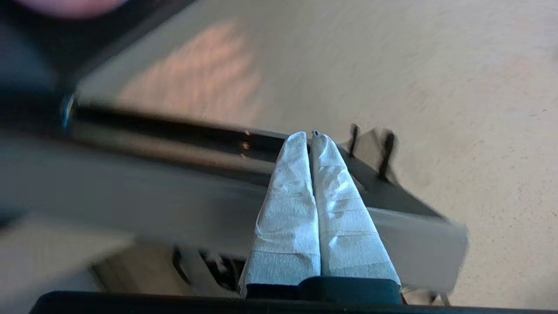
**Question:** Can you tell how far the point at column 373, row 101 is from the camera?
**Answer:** 15.2 inches

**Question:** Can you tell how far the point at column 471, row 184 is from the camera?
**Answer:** 16.1 inches

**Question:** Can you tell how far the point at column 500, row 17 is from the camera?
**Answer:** 14.5 inches

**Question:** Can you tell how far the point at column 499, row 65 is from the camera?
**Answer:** 15.0 inches

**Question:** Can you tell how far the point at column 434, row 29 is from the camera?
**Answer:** 14.6 inches

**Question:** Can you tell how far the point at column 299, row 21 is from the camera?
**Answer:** 13.5 inches

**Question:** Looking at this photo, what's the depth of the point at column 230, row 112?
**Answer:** 14.2 inches

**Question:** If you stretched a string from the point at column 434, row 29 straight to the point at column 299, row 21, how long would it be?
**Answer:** 7.3 inches

